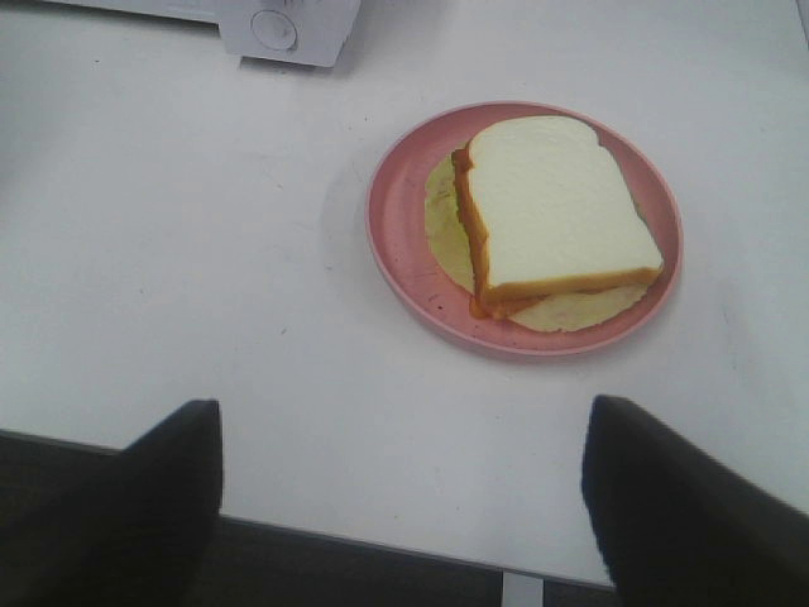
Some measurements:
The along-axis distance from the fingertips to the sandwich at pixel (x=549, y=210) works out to 28 cm.
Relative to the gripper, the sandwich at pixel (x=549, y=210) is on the right.
